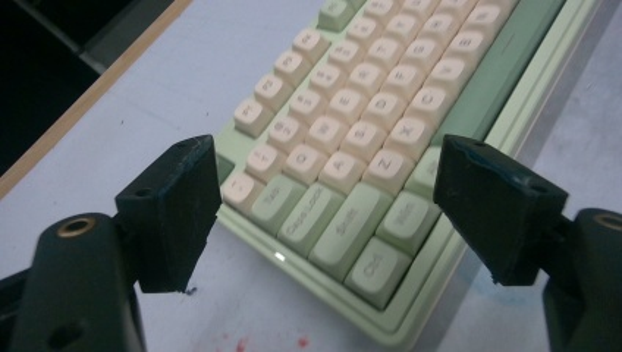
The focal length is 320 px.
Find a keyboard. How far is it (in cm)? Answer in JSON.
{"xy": [402, 72], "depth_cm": 15.8}
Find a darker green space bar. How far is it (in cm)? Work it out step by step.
Pixel: (471, 116)
Edge pixels: (482, 63), (515, 84)
Size in the image = sqrt((515 - 482)^2 + (84 - 63)^2) = 39 px
True size: about 1.7 cm
Distance from the camera = focal length * true size / size in the image = 320 * 1.7 / 39 = 13.9 cm
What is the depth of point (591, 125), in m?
0.14
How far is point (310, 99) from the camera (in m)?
0.17
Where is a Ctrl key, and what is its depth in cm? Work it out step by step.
Pixel: (380, 266)
Edge pixels: (363, 296), (391, 248)
Size in the image = sqrt((391 - 363)^2 + (296 - 248)^2) = 56 px
True size: about 2.1 cm
Distance from the camera = focal length * true size / size in the image = 320 * 2.1 / 56 = 12.0 cm
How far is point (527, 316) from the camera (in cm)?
11.8
